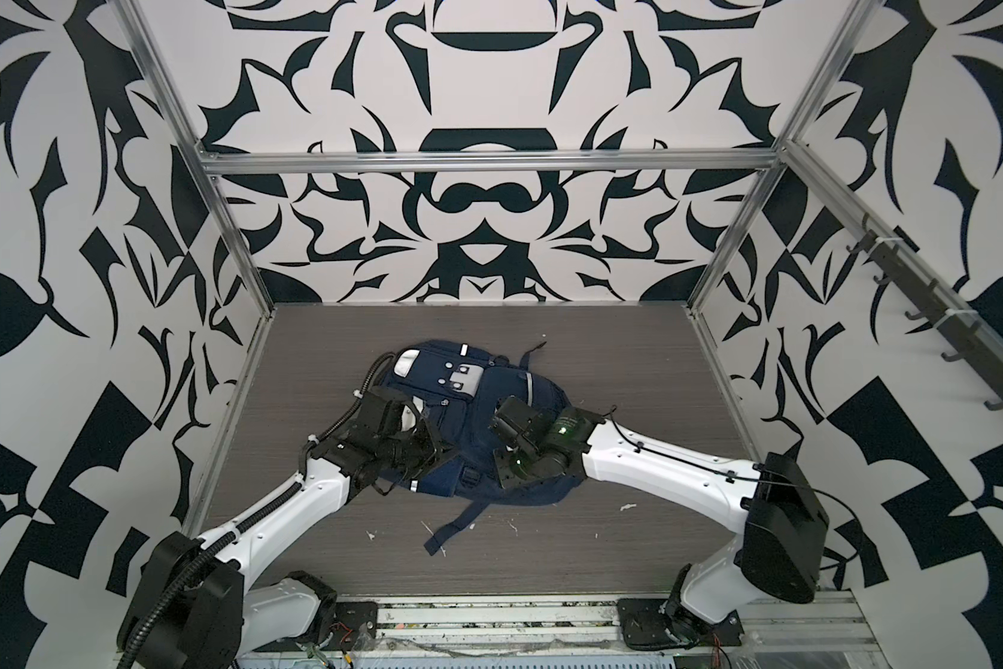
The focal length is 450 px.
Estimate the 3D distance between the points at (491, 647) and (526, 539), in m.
0.186
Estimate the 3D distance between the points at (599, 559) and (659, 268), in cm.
75.8
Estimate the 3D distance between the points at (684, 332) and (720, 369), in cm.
13.3
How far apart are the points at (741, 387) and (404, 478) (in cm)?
85.4
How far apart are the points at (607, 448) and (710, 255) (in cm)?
86.2
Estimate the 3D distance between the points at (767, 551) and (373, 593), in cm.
61.7
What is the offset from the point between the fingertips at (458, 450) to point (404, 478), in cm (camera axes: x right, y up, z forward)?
-9.1, -3.5, -5.4
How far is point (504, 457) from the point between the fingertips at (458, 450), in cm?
11.5
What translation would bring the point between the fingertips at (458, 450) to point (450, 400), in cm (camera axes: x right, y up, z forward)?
-1.7, 8.0, 9.4
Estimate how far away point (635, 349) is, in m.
1.143
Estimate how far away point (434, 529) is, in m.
0.857
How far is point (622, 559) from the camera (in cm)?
83.4
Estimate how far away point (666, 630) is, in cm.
73.9
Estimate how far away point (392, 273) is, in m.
1.214
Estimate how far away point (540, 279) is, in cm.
123.7
